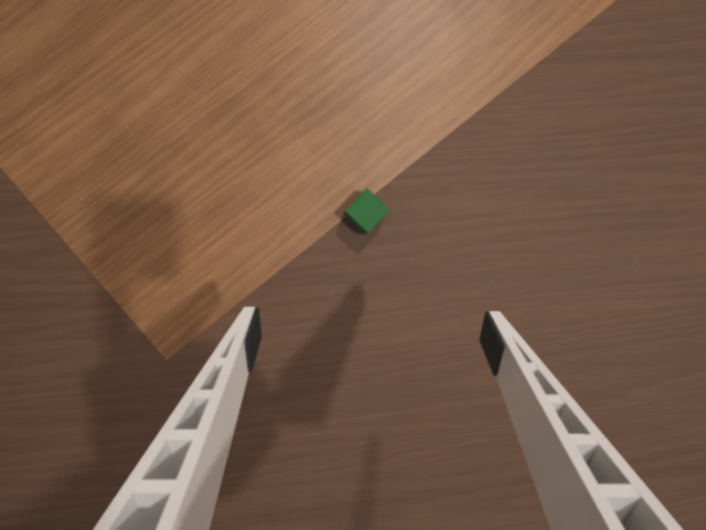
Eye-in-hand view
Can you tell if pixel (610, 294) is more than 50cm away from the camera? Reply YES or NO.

NO

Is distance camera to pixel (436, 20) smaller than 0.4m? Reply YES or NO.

YES

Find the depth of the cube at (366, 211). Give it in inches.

About 9.7in.

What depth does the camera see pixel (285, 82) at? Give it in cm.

About 25.9cm.

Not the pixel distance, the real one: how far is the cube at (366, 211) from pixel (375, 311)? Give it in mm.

About 64mm apart.

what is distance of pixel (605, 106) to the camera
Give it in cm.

About 27.5cm.

